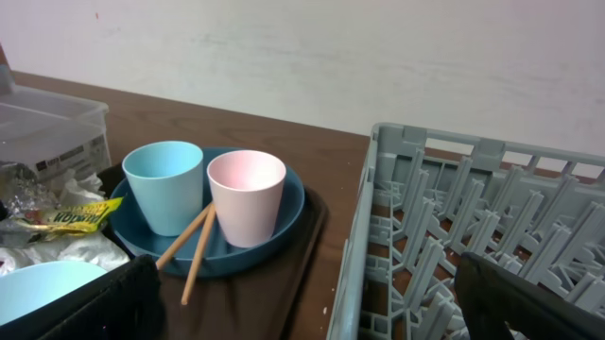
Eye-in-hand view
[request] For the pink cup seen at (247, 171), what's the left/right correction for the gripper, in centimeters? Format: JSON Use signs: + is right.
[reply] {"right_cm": -6}
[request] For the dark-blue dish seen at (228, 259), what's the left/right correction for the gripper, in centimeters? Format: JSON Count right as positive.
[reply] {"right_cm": -6}
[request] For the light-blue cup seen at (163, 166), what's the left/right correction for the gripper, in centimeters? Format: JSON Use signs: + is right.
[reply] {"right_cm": -15}
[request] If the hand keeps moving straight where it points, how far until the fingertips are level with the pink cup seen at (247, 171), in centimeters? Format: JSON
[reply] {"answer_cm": 22}
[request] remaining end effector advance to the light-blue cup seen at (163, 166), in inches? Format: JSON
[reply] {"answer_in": 9}
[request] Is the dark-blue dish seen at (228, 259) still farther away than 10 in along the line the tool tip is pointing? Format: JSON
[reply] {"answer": false}
